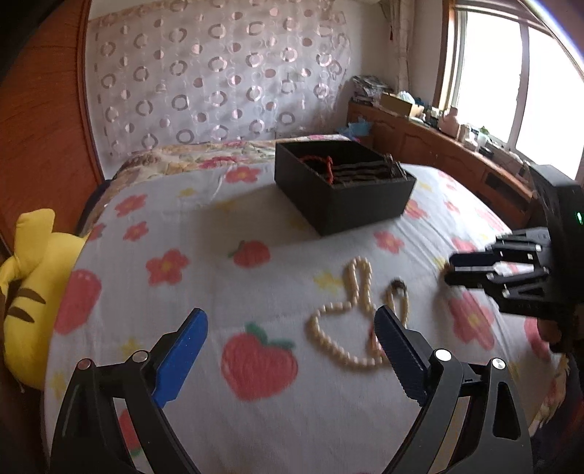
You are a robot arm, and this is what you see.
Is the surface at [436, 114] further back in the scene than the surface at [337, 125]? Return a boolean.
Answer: False
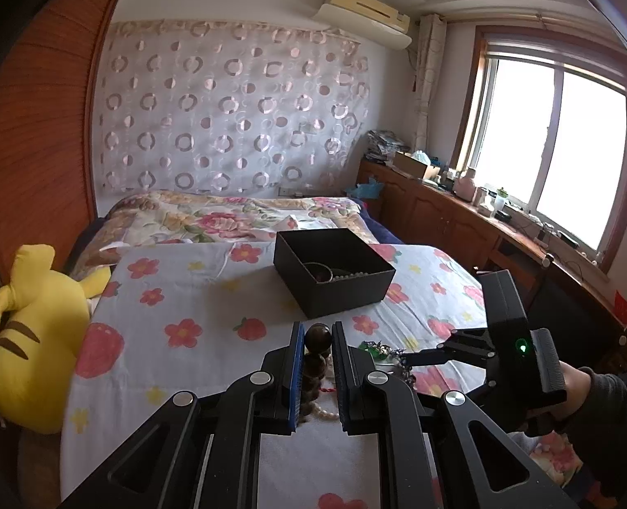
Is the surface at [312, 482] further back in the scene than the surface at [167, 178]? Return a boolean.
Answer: False
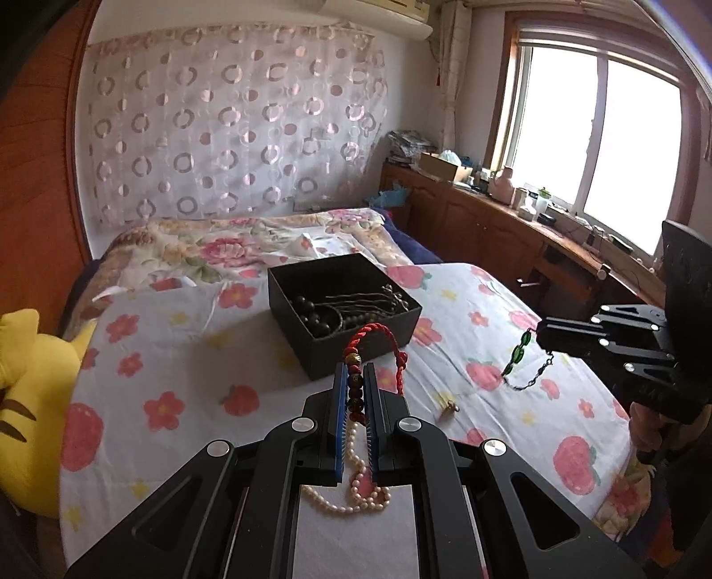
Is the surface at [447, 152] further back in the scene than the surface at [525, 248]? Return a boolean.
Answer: True
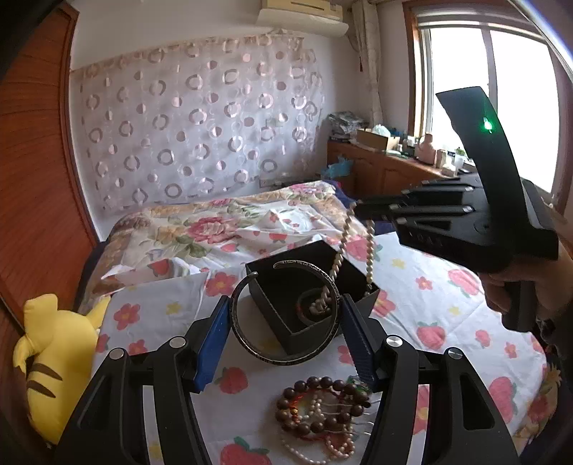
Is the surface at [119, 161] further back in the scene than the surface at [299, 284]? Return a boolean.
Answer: True
